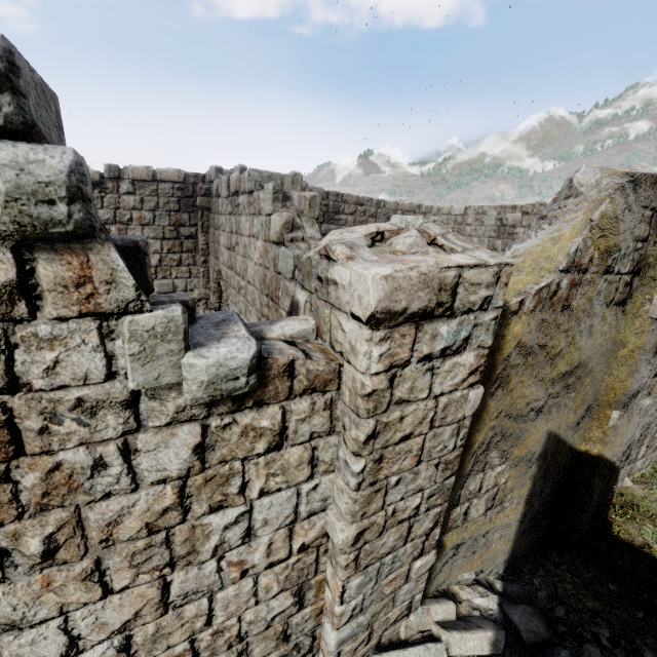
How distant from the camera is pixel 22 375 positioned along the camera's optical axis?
1685 millimetres

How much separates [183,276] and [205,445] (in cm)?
976

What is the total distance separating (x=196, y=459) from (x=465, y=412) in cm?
231

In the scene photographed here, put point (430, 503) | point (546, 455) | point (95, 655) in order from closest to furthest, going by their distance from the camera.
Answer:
point (95, 655)
point (430, 503)
point (546, 455)

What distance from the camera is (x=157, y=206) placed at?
9883 mm

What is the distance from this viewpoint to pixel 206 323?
2.46 m

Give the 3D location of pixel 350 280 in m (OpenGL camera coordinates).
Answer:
(0.15, 0.33, -2.27)

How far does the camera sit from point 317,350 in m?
2.70

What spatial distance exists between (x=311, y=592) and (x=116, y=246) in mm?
3626

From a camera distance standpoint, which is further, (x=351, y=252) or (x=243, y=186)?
(x=243, y=186)

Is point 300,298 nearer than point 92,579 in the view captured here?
No

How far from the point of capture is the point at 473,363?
2818mm

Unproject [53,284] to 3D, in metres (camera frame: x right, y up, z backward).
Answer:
(-1.36, 0.22, -1.63)

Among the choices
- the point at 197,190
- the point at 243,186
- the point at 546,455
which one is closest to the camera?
the point at 546,455

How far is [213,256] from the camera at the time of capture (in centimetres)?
1005

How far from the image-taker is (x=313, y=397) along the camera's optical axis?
8.38ft

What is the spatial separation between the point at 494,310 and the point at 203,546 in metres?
2.94

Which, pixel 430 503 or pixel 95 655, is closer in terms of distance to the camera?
pixel 95 655

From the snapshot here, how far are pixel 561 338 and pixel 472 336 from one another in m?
1.99

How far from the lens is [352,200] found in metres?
12.8

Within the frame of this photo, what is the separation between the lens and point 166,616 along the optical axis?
256 centimetres

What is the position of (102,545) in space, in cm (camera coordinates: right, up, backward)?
(-148, -142, -215)

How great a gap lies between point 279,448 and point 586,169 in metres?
4.45
